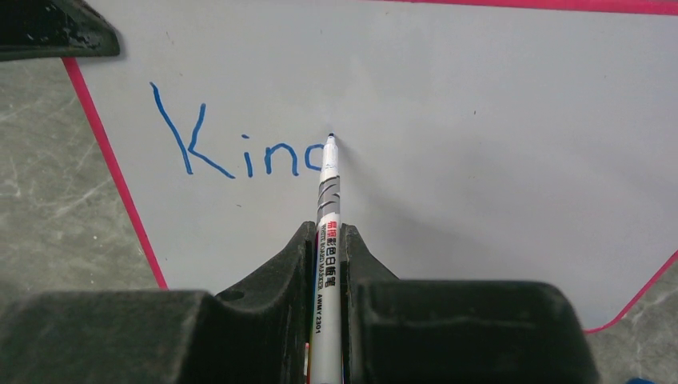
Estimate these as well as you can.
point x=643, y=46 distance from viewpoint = 17.7 centimeters
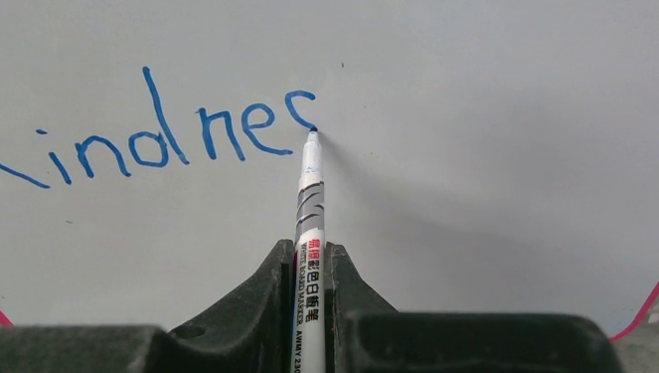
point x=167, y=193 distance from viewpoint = 20.3 centimeters
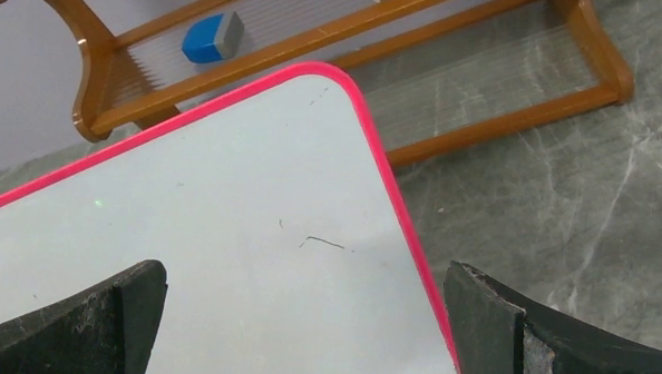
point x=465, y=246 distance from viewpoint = 43.3 centimeters
